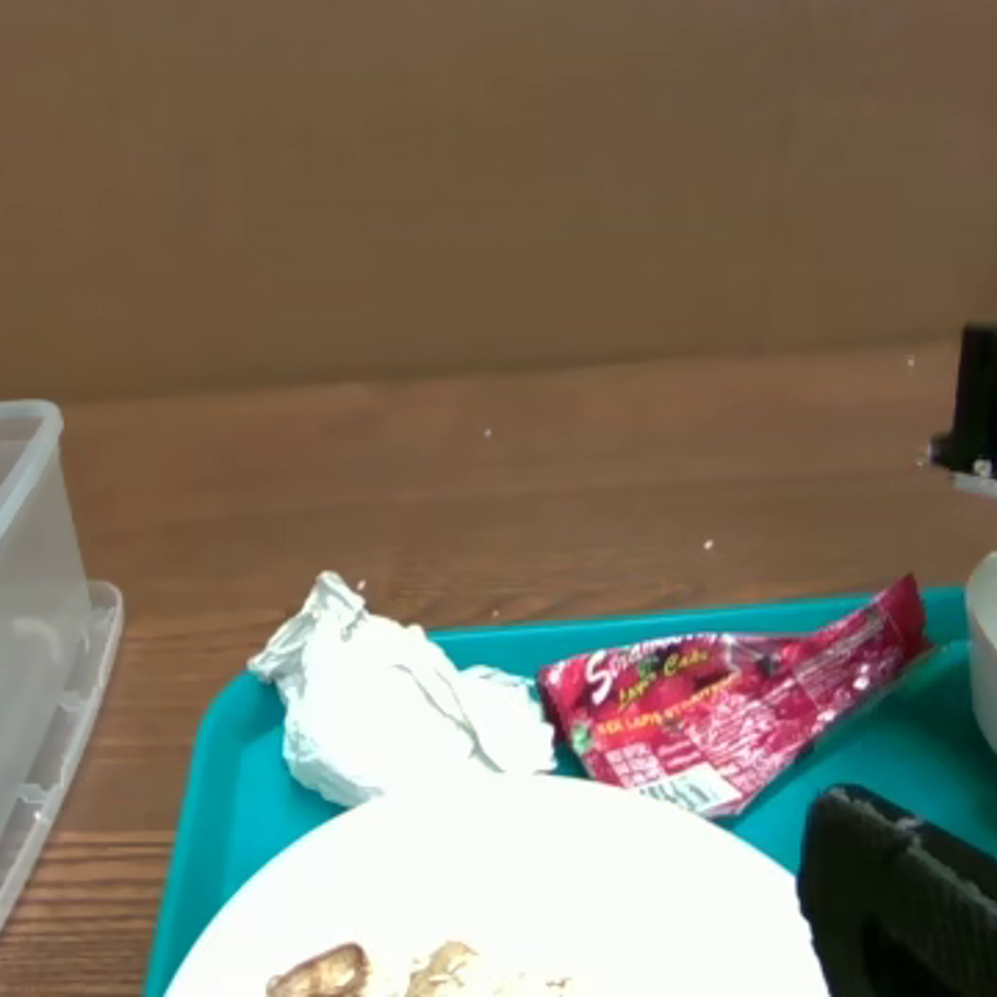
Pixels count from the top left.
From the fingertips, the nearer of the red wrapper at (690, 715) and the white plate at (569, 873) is the white plate.
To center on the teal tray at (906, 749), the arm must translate right.
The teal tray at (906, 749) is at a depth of thirty centimetres.
